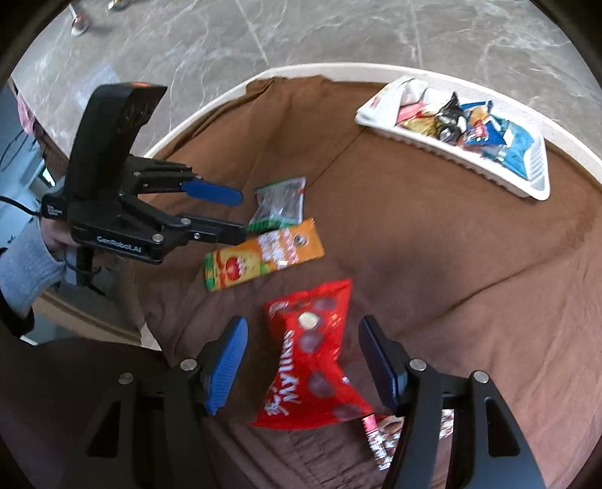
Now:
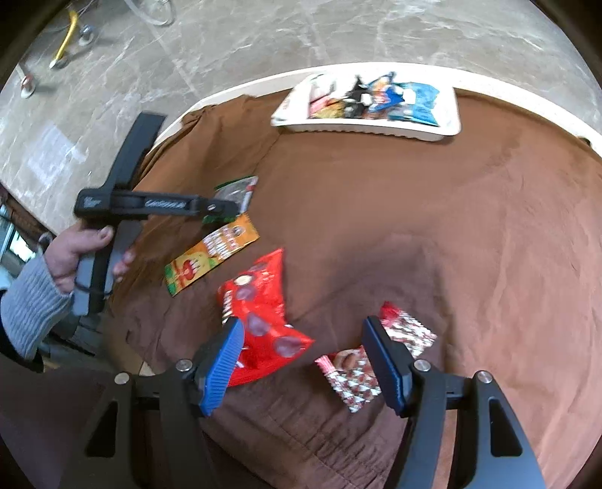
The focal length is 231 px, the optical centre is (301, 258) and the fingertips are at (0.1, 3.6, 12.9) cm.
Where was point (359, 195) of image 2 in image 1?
[442, 238]
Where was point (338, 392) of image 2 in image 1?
[373, 450]
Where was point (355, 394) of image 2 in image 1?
[388, 455]
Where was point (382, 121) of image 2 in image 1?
[475, 155]
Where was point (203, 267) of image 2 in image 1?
[251, 271]
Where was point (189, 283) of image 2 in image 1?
[232, 284]
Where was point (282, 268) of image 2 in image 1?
[349, 305]
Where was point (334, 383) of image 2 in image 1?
[372, 442]
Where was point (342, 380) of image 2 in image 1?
[380, 439]
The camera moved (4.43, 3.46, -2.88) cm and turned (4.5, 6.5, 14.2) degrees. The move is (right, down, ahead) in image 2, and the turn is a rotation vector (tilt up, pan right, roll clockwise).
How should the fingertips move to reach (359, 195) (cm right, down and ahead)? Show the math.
Same point in image 1: (442, 238)
Lens distortion: too large to triangulate
Depth by eye ≈ 23.2 cm
Right of the camera ≈ 6.1 cm
Down from the camera ≈ -6.7 cm
Offset = (right, down, depth) − fingertips = (6.1, -6.7, 23.2) − (0.1, 3.6, 12.9) = (6.0, -10.3, 10.3) cm
Is that point where the fingertips would close? no
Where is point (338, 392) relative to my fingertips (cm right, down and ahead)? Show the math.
Same point in image 1: (373, 450)
Lens distortion: too large to triangulate
Depth by eye ≈ 13.9 cm
Right of the camera ≈ 2.5 cm
Down from the camera ≈ 9.3 cm
Offset = (right, down, depth) − fingertips = (2.5, 9.3, 13.9) − (0.1, 3.6, 12.9) = (2.4, 5.7, 1.0) cm
Is that point where the fingertips would close? no
